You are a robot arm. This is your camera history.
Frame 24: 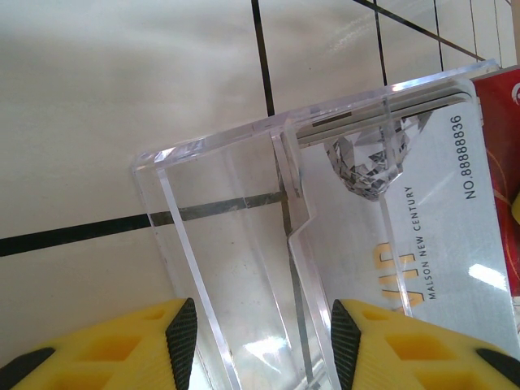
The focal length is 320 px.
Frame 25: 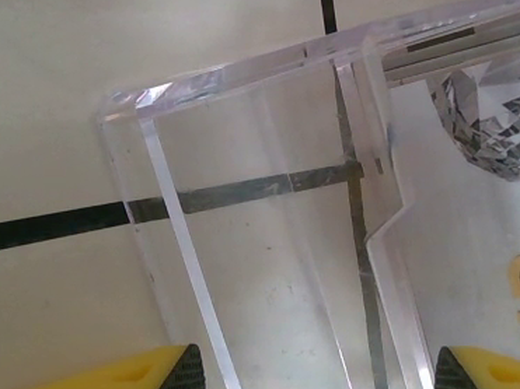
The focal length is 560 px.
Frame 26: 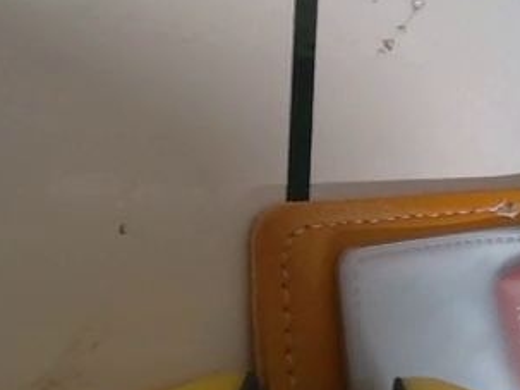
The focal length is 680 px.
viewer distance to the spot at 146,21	87mm
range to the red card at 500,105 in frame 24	107mm
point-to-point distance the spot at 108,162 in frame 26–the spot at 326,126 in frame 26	32mm
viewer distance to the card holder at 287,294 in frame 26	93mm
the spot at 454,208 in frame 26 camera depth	105mm
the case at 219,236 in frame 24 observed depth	110mm
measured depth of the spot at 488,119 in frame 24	108mm
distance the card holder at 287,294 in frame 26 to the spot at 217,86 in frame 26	30mm
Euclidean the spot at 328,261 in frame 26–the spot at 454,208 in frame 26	24mm
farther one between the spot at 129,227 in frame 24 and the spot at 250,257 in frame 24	the spot at 250,257 in frame 24
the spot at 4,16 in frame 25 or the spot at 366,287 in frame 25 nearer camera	the spot at 4,16 in frame 25
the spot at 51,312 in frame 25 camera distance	89mm
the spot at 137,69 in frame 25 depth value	99mm
